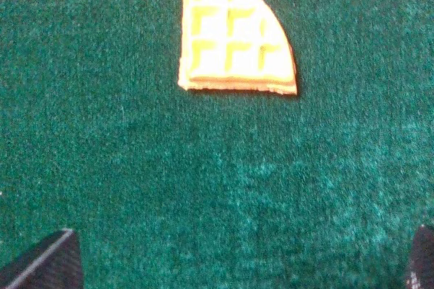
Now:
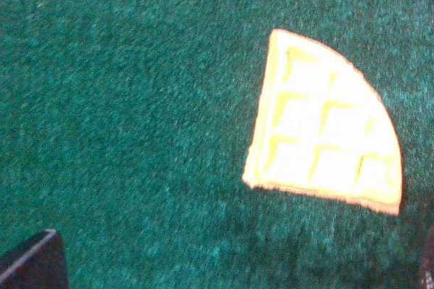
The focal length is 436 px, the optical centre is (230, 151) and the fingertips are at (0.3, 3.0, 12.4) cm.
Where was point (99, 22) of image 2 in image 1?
out of view
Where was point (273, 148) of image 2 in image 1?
[196, 52]
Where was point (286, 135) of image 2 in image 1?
[204, 39]
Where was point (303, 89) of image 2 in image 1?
[210, 3]
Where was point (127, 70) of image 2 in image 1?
[78, 18]
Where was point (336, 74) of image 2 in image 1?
out of view
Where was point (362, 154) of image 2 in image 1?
[261, 44]
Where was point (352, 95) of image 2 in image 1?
[246, 2]
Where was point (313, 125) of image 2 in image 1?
[222, 29]
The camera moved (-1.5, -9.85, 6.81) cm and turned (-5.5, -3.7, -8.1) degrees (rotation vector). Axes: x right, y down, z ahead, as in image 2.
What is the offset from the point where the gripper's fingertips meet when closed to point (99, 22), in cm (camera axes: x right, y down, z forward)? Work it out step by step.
Match in image 1: out of view, so can't triangulate
Estimated depth: about 25.9 cm
Right of the camera = (x - centre x) * depth / focal length = (99 - 230) * 25.9 / 436 = -7.8 cm
Down from the camera = (y - centre y) * depth / focal length = (22 - 151) * 25.9 / 436 = -7.7 cm
From the fingertips = (right, down, depth) - fingertips = (-7.8, -7.7, 25.9) - (0.3, 3.0, 12.4) = (-8.1, -10.7, 13.5) cm
Would the fingertips close on that exact spot? no
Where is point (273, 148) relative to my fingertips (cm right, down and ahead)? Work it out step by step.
Match in image 1: (196, 52)
Lens distortion: small
Without the rotation = (196, 52) rotated by (5.5, 3.7, 8.1) degrees = (241, 5)
Parallax in y = 5 - 148 = -143 px
Pixels from centre = 5 - 151 = -146 px
Depth = (focal length * move down - pixels from centre * move ahead) / parallax = (436 * (-9.85) - (-146) * 6.81) / (-143) = (-4294.6 - (-994.26)) / (-143) = -3300.34 / (-143) = 23.1 cm
Right of the camera = (x - centre x) * depth / focal length = (273 - 230) * 23.1 / 436 = 2.3 cm
Down from the camera = (y - centre y) * depth / focal length = (148 - 151) * 23.1 / 436 = -0.2 cm
From the fingertips = (right, down, depth) - fingertips = (2.3, -0.2, 23.1) - (0.3, 3.0, 12.4) = (2.0, -3.2, 10.7) cm
Would the fingertips close on that exact spot? no
